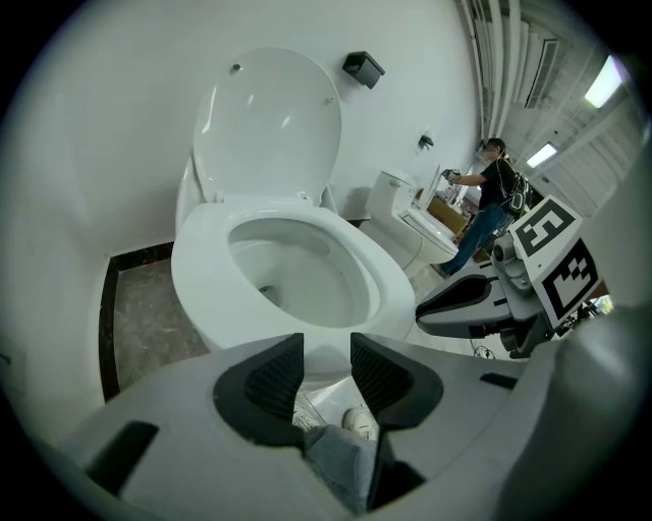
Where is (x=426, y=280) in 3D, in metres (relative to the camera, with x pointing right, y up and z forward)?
(0.944, -0.196, 1.266)

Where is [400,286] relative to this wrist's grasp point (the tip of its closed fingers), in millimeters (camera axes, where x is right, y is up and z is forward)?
(99, 15, 90)

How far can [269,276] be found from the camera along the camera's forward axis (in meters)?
0.469

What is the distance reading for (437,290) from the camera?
0.573 ft

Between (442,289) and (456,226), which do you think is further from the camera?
(456,226)

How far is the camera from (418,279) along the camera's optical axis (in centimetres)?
121.9

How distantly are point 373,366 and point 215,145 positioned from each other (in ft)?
1.455

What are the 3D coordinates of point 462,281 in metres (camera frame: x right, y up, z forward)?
(0.173, -0.028, 0.154)

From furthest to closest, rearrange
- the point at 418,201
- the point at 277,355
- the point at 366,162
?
the point at 418,201
the point at 366,162
the point at 277,355

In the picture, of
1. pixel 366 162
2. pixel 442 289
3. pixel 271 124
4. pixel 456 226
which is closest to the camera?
pixel 442 289

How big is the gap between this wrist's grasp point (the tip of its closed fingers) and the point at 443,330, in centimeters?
11.9

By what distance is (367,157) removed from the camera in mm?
955

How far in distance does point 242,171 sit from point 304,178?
0.169 metres

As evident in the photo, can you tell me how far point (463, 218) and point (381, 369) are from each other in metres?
2.474

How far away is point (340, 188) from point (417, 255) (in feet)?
2.237

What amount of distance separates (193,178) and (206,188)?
38mm

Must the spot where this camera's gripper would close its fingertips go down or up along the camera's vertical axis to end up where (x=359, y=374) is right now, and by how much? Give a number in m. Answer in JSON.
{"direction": "down", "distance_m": 0.020}

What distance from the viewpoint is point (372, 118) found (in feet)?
2.393

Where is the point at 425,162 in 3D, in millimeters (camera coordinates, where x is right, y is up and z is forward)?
(1211, 1164, 1471)

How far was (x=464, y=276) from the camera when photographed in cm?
15.8

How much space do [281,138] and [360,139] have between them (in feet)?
2.417

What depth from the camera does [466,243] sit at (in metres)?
1.398

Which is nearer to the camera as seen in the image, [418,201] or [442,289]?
[442,289]

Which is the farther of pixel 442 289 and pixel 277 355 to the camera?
pixel 442 289

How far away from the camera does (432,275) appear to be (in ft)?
4.505

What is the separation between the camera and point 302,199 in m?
0.430

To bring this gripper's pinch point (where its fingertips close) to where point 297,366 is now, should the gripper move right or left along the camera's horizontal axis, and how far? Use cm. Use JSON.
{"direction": "left", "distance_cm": 2.4}
